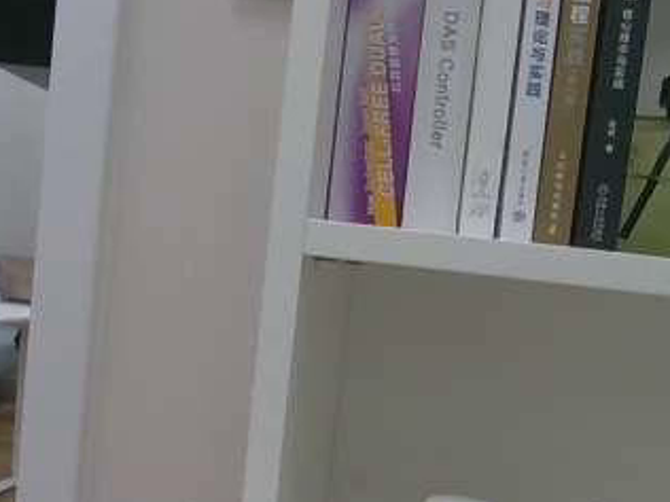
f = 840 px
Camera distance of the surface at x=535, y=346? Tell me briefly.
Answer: It's roughly 63.7 cm from the lens.
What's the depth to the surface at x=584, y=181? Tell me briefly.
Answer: 45.1 cm.
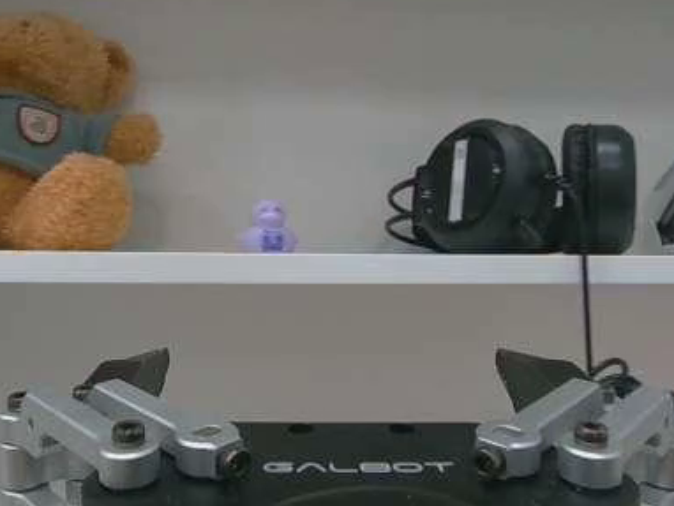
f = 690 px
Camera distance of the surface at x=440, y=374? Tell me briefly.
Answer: It's roughly 67.4 cm from the lens.
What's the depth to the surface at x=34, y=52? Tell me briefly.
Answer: 50.9 cm.
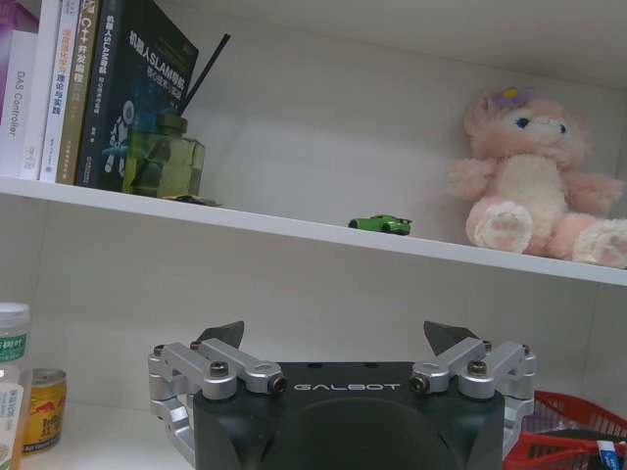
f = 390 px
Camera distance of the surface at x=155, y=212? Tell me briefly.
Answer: It's roughly 40.0 cm from the lens.
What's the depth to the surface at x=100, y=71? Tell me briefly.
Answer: 44.1 cm.
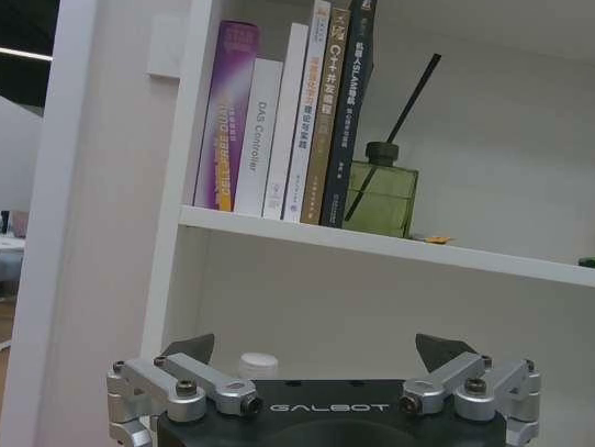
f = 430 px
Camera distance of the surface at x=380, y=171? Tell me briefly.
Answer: It's roughly 53.0 cm from the lens.
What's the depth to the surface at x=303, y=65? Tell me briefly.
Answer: 46.5 cm.
